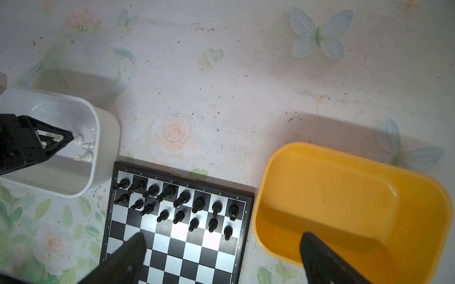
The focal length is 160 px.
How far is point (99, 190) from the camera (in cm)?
34.1
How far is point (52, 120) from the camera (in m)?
0.347
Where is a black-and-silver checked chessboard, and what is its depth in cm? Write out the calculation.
Position in the image: (187, 256)
Edges: (106, 217), (244, 245)
Size in the image = sqrt((244 - 106)**2 + (245 - 217)**2) = 141 px
Actual size ~ 27.9 cm
Distance = focal length * actual size / size in the image = 160 * 27.9 / 141 = 31.7 cm
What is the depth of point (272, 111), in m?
0.294
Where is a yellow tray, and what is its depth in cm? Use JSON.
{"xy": [375, 208], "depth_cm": 27.4}
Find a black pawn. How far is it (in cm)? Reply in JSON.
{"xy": [228, 230], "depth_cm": 28.5}
